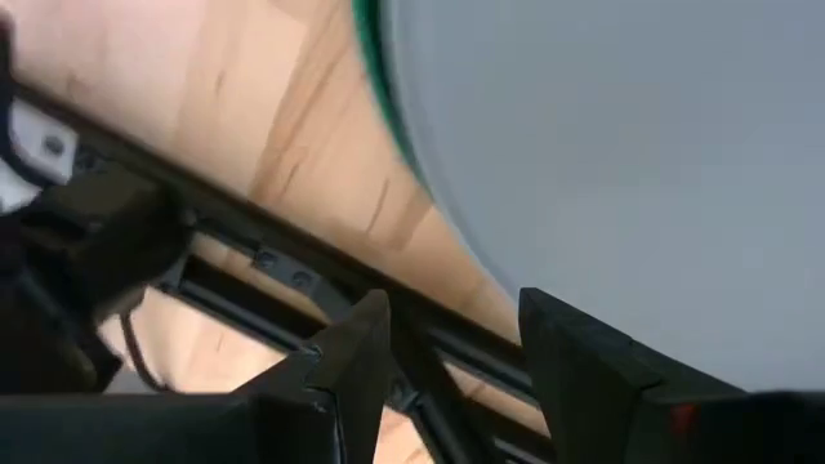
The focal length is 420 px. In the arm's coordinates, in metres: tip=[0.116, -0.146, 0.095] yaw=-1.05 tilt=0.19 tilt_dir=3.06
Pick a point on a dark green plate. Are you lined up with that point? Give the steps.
Dark green plate: at (373, 77)
Going straight down, the gripper lands at: (461, 175)
Gap right in the image ≈ -0.040 m
Gap up in the image ≈ 0.043 m
Image right, in the arm's axes = (cos(yaw), sin(yaw)) = (cos(-1.05), sin(-1.05)) = (0.498, -0.867)
Image up, in the arm's axes = (-sin(yaw), cos(yaw)) = (0.867, 0.498)
Move = gap right × image right + gap up × image up = -0.040 × (0.498, -0.867) + 0.043 × (0.867, 0.498) = (0.017, 0.056) m
Goal = tip + move = (0.116, -0.146) + (0.017, 0.056) = (0.133, -0.090) m
Length of the move = √(0.017² + 0.056²) = 0.059 m
Lined up (within 0.02 m)? 0.059 ≥ 0.02, so no
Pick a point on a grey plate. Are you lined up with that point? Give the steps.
Grey plate: at (619, 168)
Going straight down, the gripper lands at: (461, 175)
Gap right in the image ≈ 0.069 m
Gap up in the image ≈ 0.008 m
Image right, in the arm's axes = (cos(yaw), sin(yaw)) = (cos(-1.05), sin(-1.05)) = (0.498, -0.867)
Image up, in the arm's axes = (-sin(yaw), cos(yaw)) = (0.867, 0.498)
Move = gap right × image right + gap up × image up = 0.069 × (0.498, -0.867) + 0.008 × (0.867, 0.498) = (0.041, -0.056) m
Goal = tip + move = (0.116, -0.146) + (0.041, -0.056) = (0.157, -0.202) m
Length of the move = √(0.041² + (-0.056)²) = 0.069 m
Lined up (within 0.02 m)? 0.069 ≥ 0.02, so no
